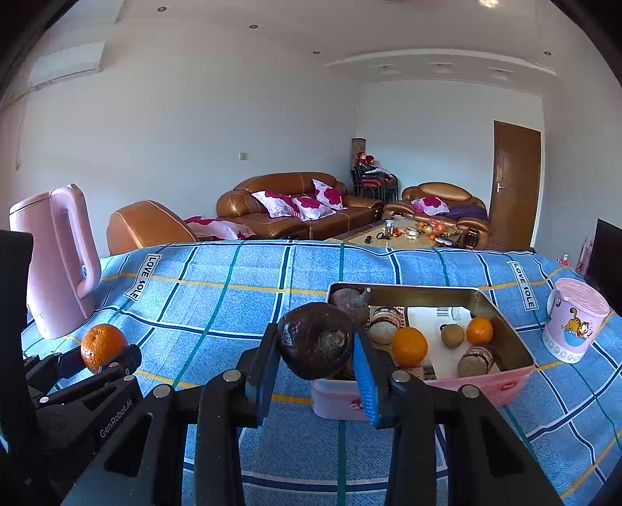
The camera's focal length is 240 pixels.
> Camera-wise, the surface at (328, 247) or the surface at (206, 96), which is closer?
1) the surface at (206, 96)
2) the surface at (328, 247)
2) the surface at (328, 247)
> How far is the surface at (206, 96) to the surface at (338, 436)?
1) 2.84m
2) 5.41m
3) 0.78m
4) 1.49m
1) 2.84m
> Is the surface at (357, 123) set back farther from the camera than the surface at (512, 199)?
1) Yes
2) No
1) Yes
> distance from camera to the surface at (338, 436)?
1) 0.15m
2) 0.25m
1) 0.15m
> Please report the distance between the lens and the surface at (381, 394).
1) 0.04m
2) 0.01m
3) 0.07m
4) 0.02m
3) 0.07m
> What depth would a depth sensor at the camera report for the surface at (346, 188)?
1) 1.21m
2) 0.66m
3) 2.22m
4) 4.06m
4) 4.06m
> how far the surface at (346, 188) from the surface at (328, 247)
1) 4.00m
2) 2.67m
1) 4.00m
